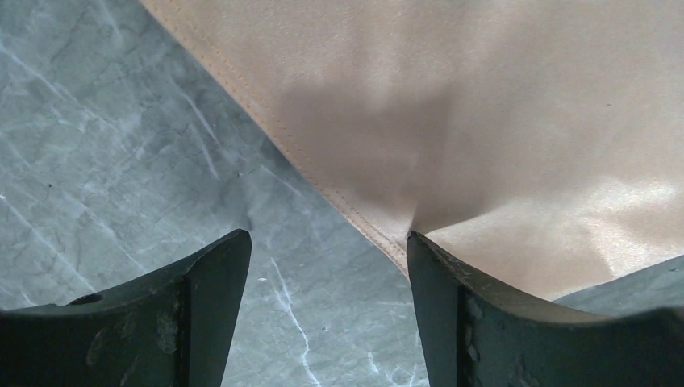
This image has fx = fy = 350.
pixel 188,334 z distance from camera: 9 centimetres
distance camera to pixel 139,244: 17 centimetres
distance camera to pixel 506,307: 7 centimetres
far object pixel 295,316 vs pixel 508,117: pixel 295,316
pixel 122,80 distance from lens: 12 centimetres
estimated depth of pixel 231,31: 11 centimetres
